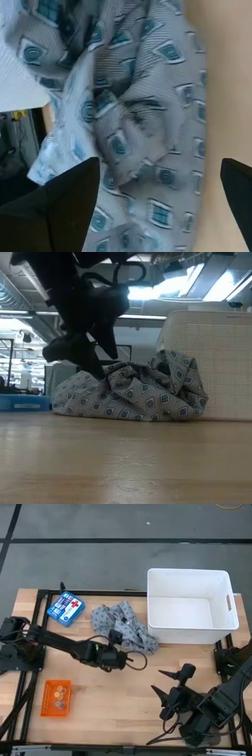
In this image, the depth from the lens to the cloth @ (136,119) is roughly 13.4 cm.
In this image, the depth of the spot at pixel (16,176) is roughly 282.2 cm.
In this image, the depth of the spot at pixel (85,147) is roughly 12.9 cm.
